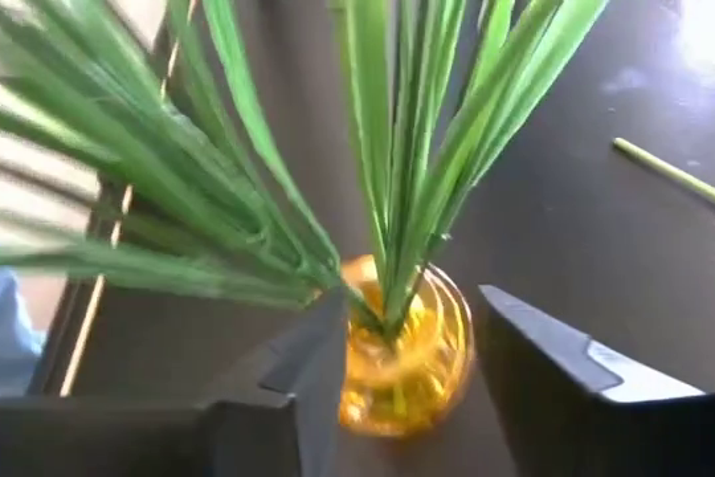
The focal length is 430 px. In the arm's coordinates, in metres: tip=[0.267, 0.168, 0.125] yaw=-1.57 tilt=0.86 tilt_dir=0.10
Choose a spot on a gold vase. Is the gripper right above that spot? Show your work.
Gold vase: pixel (380, 372)
Spot straight below the gripper: (424, 352)
Gap right in the picture ≈ -0.015 m
Gap up in the picture ≈ -0.007 m
Picture right, in the arm's axes = (cos(yaw), sin(yaw)) = (cos(-1.57), sin(-1.57)) = (0.001, -1.000)
Picture up, in the arm's axes = (-sin(yaw), cos(yaw)) = (1.000, 0.001)
Move = gap right × picture right + gap up × picture up = -0.015 × (0.001, -1.000) + (-0.007) × (1.000, 0.001) = (-0.007, 0.015) m
Target = tip + move = (0.267, 0.168) + (-0.007, 0.015) = (0.260, 0.183) m
Distance to move = √((-0.007)² + 0.015²) = 0.017 m
Lined up (within 0.02 m)? 0.017 < 0.02, so yes
